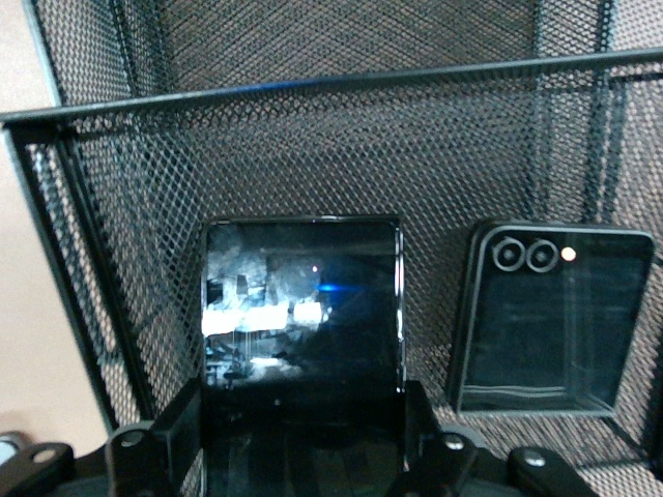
Determine the physical width of the slim black phone near x=551, y=297.
Around 7.3cm
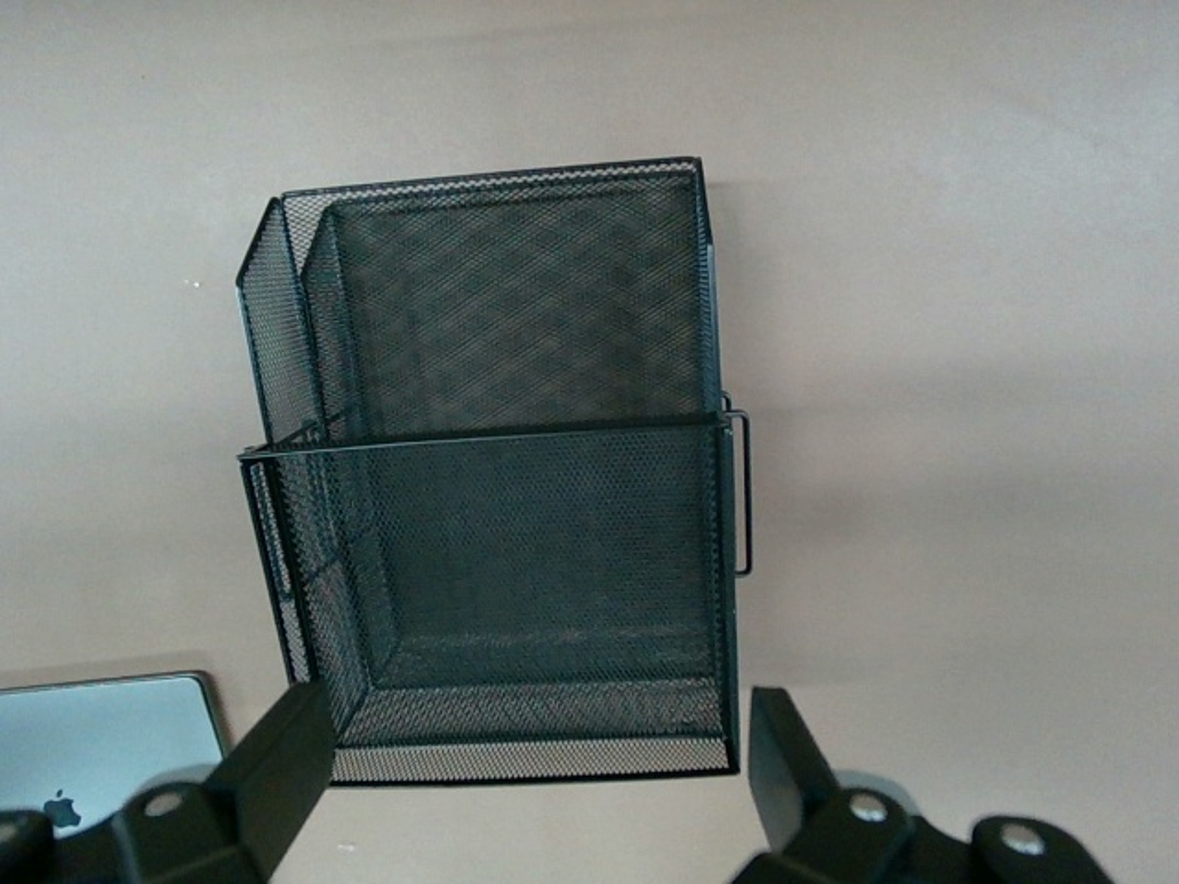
Determine the physical width of the basket.
Around 25.5cm
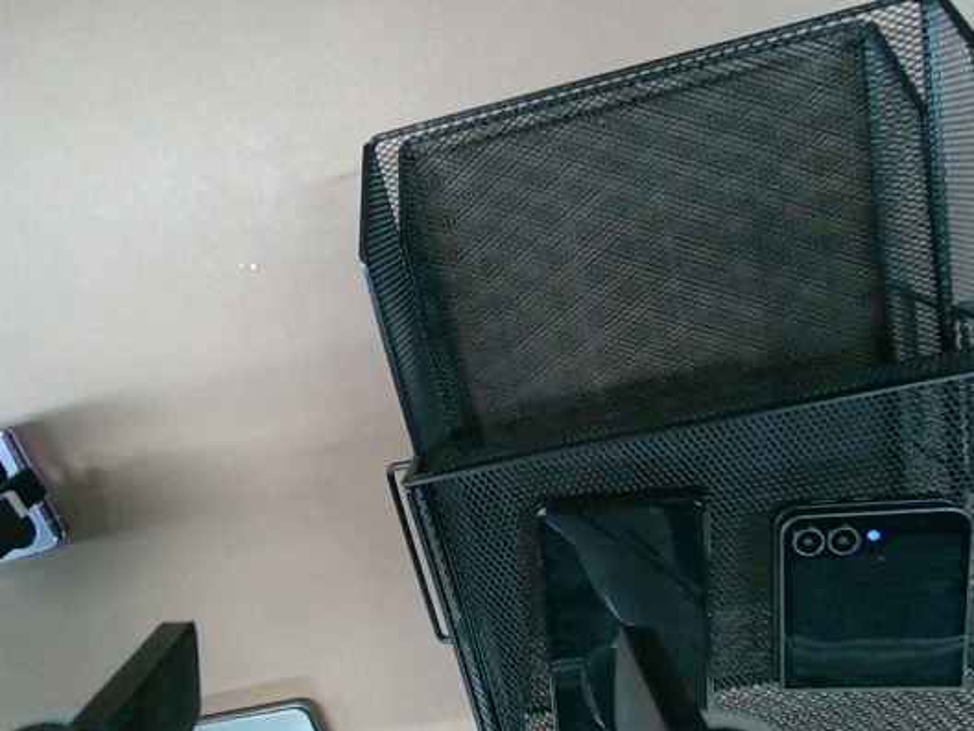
Determine the physical width of the square black phone near x=873, y=575.
Around 7.2cm
